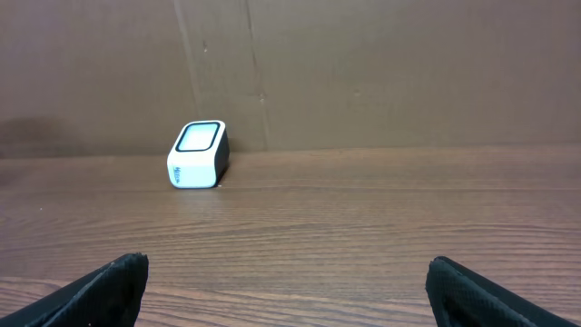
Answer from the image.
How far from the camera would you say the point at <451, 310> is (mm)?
82 mm
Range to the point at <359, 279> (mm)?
313 mm
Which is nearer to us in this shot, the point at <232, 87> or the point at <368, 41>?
The point at <368, 41>
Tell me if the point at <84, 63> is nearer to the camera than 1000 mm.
Yes
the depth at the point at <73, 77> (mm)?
665 mm
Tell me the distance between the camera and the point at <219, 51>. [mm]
581 mm
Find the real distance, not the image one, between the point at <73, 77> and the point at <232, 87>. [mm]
382 mm
